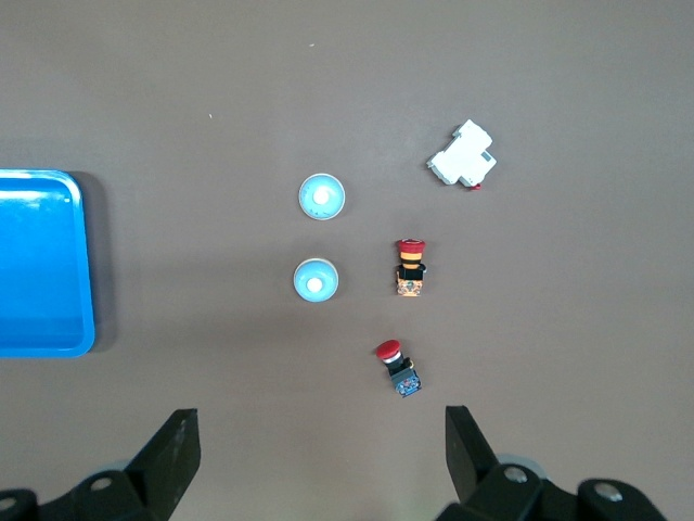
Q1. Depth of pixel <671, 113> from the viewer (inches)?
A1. approximately 22.6 inches

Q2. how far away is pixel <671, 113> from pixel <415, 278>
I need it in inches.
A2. approximately 16.6 inches

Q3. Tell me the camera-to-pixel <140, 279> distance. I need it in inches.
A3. approximately 24.0 inches

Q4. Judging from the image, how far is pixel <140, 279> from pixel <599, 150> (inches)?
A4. approximately 26.7 inches

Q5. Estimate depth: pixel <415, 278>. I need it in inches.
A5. approximately 22.9 inches

